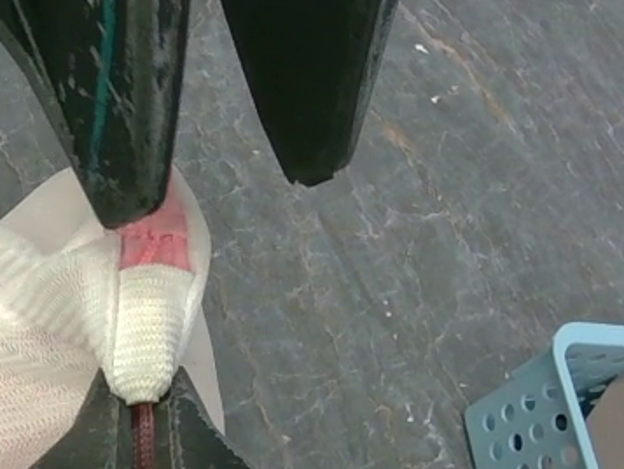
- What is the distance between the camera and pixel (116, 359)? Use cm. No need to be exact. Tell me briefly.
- 12 cm from the camera.
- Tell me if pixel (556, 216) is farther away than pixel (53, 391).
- yes
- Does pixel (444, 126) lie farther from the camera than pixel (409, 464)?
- yes
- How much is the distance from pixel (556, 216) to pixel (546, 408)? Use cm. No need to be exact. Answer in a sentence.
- My estimate is 21 cm.
